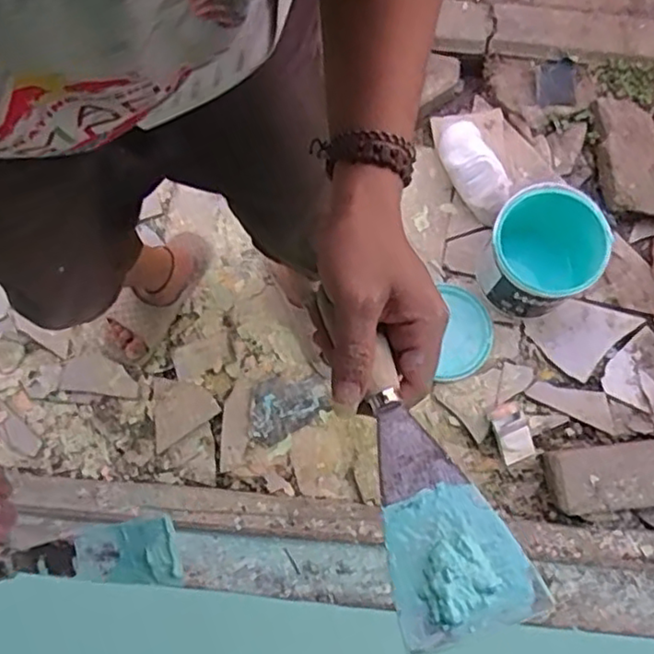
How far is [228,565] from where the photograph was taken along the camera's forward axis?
110.4cm

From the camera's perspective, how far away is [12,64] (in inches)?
11.18

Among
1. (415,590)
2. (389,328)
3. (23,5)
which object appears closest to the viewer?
(23,5)

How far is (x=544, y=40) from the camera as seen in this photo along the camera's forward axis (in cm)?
128.2

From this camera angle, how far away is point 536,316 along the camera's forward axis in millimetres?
1196

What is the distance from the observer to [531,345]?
1.19 metres

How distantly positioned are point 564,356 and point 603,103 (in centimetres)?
50.5

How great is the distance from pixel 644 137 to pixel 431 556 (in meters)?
1.18

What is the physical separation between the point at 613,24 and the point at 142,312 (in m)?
1.07

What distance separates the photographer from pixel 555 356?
118.3cm

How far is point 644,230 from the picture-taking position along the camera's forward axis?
1.23 m

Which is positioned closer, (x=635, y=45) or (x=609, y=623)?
(x=609, y=623)

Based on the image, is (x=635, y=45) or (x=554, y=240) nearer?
(x=554, y=240)

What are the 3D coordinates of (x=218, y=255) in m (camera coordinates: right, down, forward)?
(-0.203, -0.134, 1.230)

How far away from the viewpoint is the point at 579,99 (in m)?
1.29

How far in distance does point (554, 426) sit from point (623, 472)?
0.13 meters

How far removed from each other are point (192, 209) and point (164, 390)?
1.142 feet

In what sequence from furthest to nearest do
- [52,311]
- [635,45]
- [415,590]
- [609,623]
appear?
1. [635,45]
2. [609,623]
3. [52,311]
4. [415,590]

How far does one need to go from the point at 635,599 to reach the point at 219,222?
975 millimetres

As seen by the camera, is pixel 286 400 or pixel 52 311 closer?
pixel 52 311

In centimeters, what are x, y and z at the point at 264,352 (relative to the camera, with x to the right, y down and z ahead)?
(-11.3, 4.6, 118.8)

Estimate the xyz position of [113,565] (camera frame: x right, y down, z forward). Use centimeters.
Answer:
(-11.8, 13.1, 36.1)

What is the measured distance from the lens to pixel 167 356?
120.4cm
